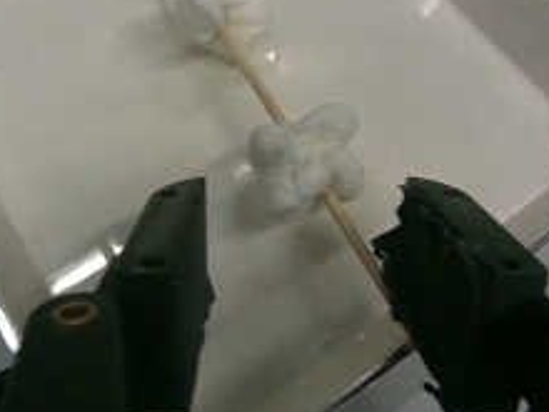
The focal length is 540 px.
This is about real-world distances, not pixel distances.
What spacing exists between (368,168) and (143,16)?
7.3 centimetres

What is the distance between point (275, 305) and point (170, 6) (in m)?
0.08

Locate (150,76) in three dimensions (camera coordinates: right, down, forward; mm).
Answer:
(-32, -33, 138)

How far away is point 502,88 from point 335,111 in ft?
0.21

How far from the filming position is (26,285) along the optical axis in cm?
10.4

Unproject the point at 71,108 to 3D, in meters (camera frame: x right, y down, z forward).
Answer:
(-0.050, -0.024, 0.131)

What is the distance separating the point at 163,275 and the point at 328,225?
0.209ft

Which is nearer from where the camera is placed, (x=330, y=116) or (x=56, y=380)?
(x=56, y=380)

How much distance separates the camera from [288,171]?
11.1 centimetres

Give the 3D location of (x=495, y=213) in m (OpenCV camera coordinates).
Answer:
(0.054, 0.002, 0.134)

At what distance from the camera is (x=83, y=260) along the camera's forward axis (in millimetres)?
116

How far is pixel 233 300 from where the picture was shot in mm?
116

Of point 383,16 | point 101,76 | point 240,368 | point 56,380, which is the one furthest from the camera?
point 383,16

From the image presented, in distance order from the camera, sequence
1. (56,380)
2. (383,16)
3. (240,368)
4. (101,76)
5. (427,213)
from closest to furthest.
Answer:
1. (56,380)
2. (427,213)
3. (240,368)
4. (101,76)
5. (383,16)

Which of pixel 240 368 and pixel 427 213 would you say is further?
pixel 240 368

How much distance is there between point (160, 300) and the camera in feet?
0.23

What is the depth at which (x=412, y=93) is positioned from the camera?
14.6cm

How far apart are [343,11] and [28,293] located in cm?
11.2

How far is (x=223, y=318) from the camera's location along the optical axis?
0.11 m

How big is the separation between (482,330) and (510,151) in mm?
90

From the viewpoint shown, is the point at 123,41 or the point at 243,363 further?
the point at 123,41

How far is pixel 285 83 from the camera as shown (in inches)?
5.61

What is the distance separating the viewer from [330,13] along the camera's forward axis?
0.508 feet
